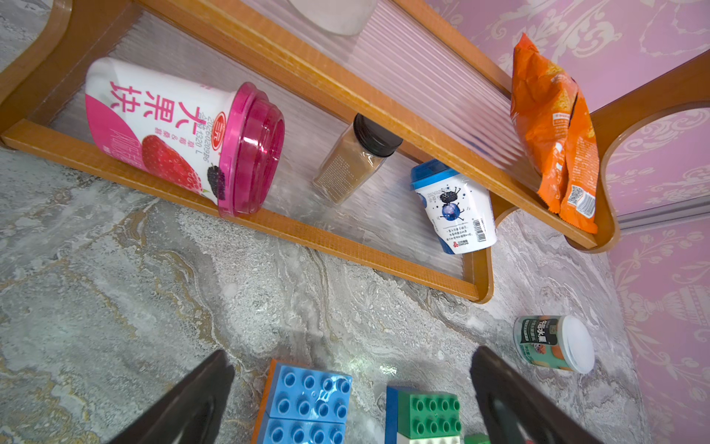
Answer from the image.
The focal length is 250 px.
depth reading for point (178, 173) (cm): 17.9
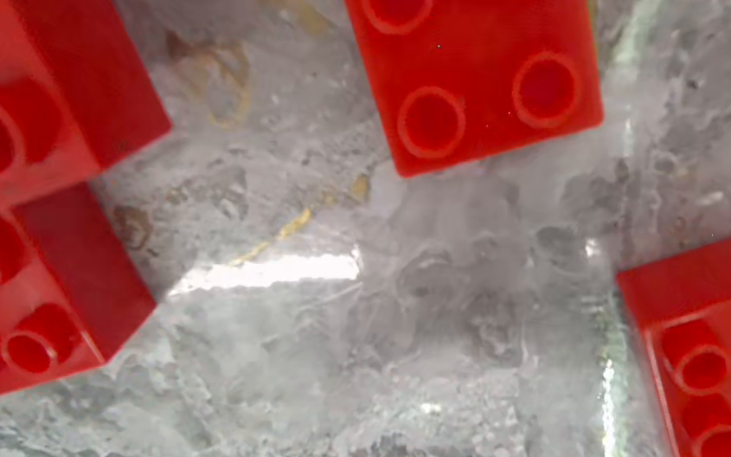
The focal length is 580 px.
depth reading for point (2, 132) (cm): 7.7
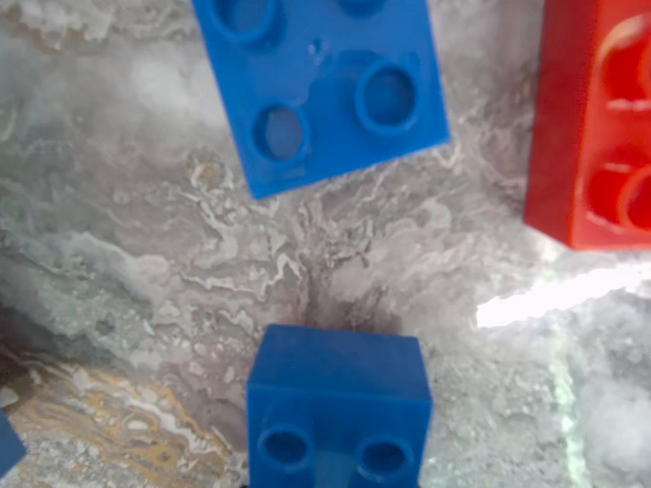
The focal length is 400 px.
depth reading for point (553, 123) (cm): 6.7
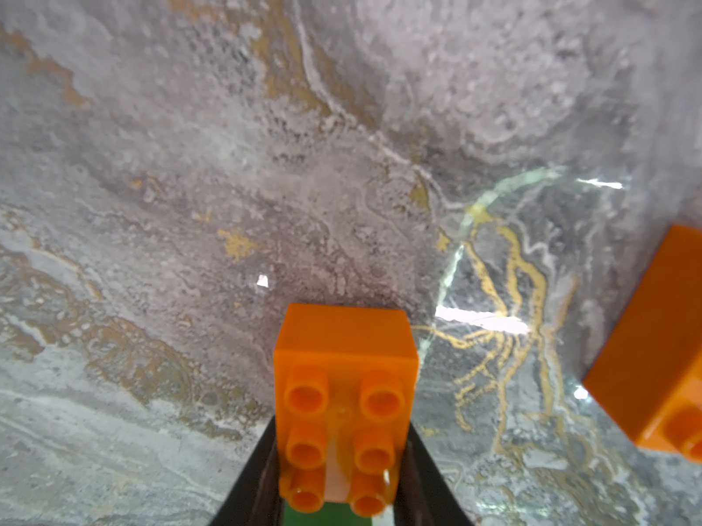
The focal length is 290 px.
depth reading for point (245, 202) (cm): 7.1
